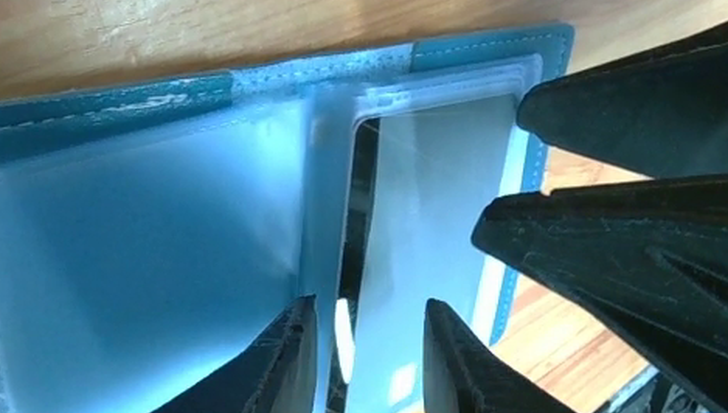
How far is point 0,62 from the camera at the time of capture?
96 millimetres

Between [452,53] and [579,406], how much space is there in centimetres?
23.3

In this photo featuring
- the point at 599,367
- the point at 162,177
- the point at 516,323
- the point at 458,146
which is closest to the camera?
the point at 162,177

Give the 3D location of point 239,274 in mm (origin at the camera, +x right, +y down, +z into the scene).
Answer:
(-26, 14, 139)

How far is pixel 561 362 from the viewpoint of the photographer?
11.12 inches

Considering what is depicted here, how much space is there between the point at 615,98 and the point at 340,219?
0.07 m

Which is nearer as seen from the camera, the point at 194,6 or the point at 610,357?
the point at 194,6

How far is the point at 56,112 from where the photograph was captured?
0.10 meters

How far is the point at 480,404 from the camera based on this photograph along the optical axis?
86 mm

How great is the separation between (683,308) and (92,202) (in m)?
0.11

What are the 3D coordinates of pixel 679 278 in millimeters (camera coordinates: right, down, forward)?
(60, 14, 125)

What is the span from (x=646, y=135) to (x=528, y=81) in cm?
3.3

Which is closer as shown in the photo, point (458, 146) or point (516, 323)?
point (458, 146)

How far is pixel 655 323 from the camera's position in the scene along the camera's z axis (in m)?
0.14

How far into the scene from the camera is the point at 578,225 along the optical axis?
0.414ft

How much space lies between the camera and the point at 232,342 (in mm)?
146

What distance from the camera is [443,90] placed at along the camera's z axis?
5.96 inches

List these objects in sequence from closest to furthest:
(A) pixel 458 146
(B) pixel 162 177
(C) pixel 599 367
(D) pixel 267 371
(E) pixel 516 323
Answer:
(D) pixel 267 371, (B) pixel 162 177, (A) pixel 458 146, (E) pixel 516 323, (C) pixel 599 367

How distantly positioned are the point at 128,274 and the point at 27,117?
0.113 feet

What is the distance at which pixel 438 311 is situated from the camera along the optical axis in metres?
0.13

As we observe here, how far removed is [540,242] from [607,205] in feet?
0.06

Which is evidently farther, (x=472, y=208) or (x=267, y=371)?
(x=472, y=208)

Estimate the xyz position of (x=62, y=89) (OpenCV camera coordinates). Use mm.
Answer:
(-46, -18, 103)
